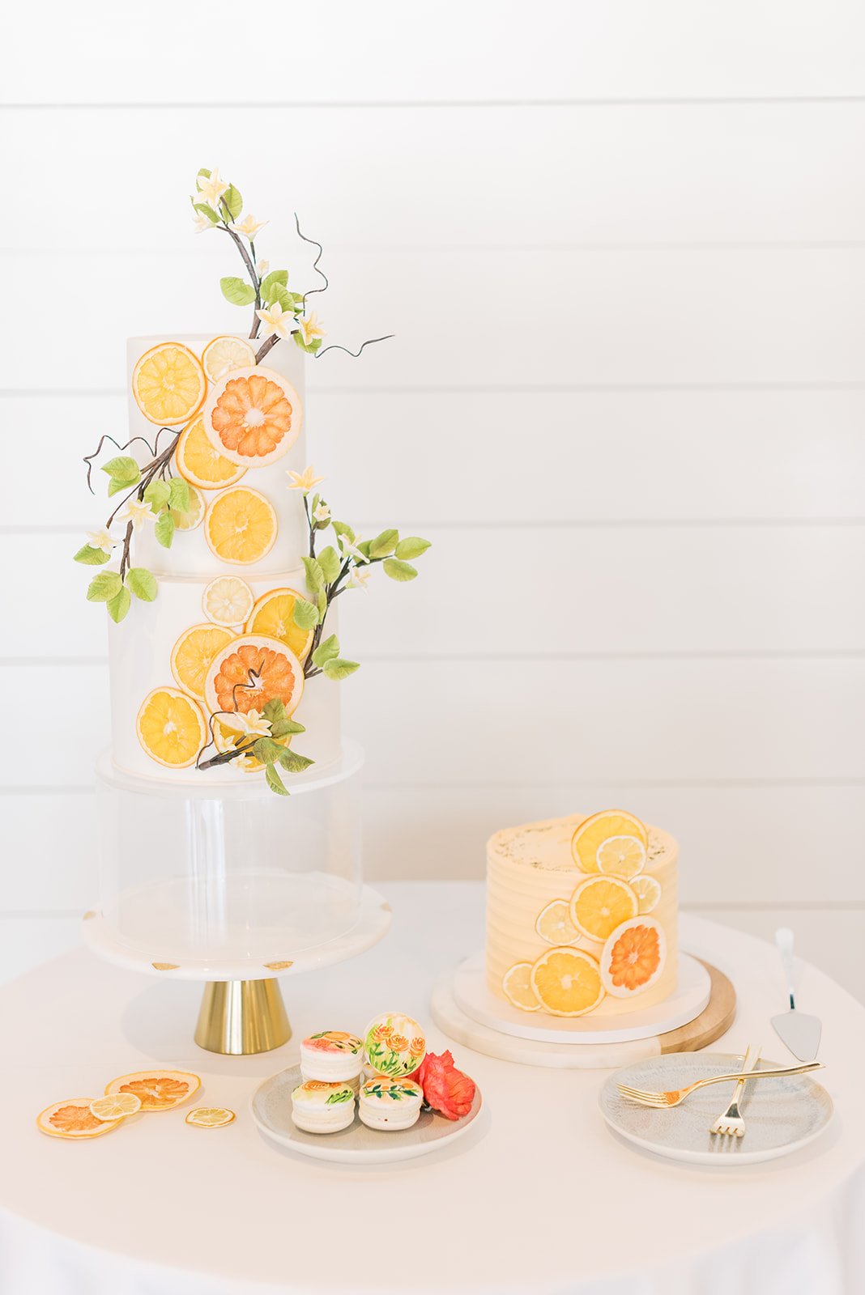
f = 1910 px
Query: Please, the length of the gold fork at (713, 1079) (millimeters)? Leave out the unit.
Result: 158
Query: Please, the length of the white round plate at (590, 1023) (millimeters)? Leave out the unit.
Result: 210
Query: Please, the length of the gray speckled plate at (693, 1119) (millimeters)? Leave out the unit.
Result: 176
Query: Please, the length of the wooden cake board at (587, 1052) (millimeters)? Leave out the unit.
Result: 244
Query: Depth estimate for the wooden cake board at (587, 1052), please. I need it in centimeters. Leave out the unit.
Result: 157
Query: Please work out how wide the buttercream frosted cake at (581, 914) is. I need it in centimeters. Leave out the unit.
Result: 16
